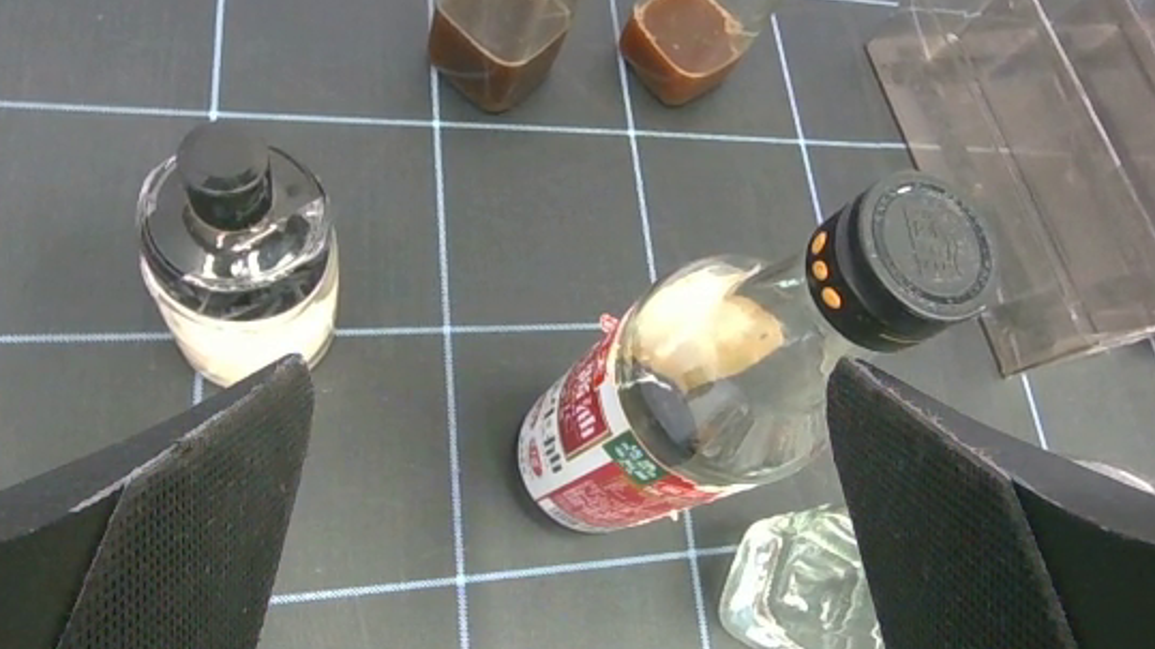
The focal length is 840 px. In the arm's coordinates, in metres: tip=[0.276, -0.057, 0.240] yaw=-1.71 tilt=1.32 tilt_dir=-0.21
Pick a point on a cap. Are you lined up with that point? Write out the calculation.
Cap: at (901, 260)
Going straight down, the gripper lands at: (431, 540)
Error right in the picture ~ 0.058 m
Error up in the picture ~ 0.020 m
Picture right, in the arm's axes = (cos(yaw), sin(yaw)) = (cos(-1.71), sin(-1.71)) = (-0.139, -0.990)
Picture up, in the arm's axes = (-sin(yaw), cos(yaw)) = (0.990, -0.139)
Move = error right * picture right + error up * picture up = 0.058 * (-0.139, -0.990) + 0.020 * (0.990, -0.139) = (0.012, -0.060) m
Target = tip + move = (0.276, -0.057) + (0.012, -0.060) = (0.288, -0.117) m
Distance to move = sqrt(0.012**2 + (-0.060)**2) = 0.061 m
Lined up (within 0.02 m)? 0.061 >= 0.02, so no
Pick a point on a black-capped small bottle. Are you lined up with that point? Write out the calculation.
Black-capped small bottle: at (234, 215)
Going straight down, the gripper lands at: (431, 540)
Error right in the picture ~ -0.077 m
Error up in the picture ~ 0.072 m
Picture right, in the arm's axes = (cos(yaw), sin(yaw)) = (cos(-1.71), sin(-1.71)) = (-0.139, -0.990)
Picture up, in the arm's axes = (-sin(yaw), cos(yaw)) = (0.990, -0.139)
Move = error right * picture right + error up * picture up = -0.077 * (-0.139, -0.990) + 0.072 * (0.990, -0.139) = (0.082, 0.066) m
Target = tip + move = (0.276, -0.057) + (0.082, 0.066) = (0.358, 0.009) m
Distance to move = sqrt(0.082**2 + 0.066**2) = 0.105 m
Lined up (within 0.02 m)? 0.105 >= 0.02, so no
